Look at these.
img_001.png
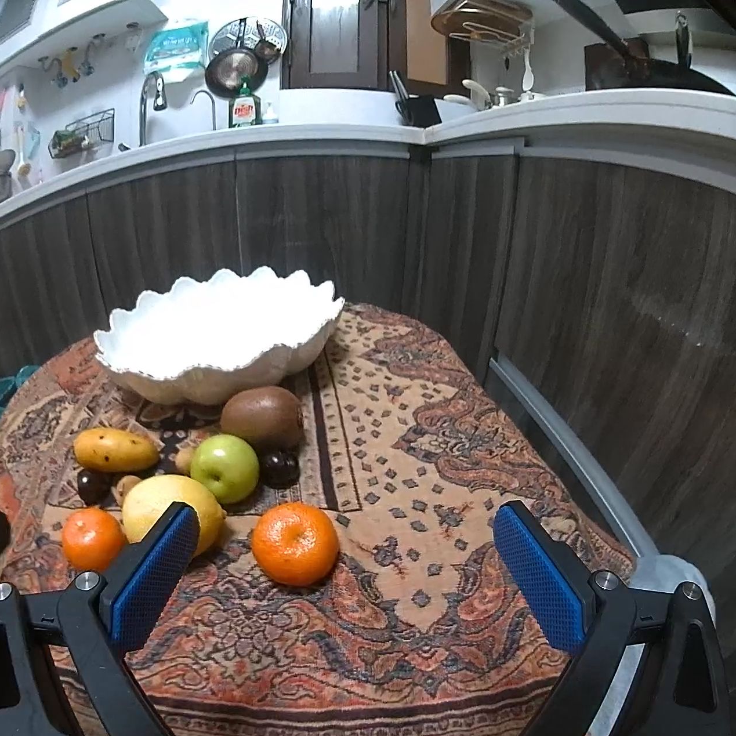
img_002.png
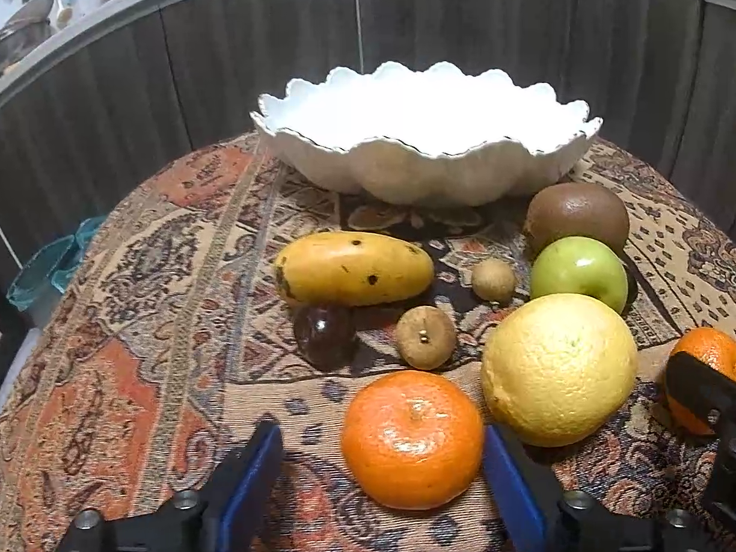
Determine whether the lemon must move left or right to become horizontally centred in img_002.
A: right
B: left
B
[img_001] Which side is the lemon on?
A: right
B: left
B
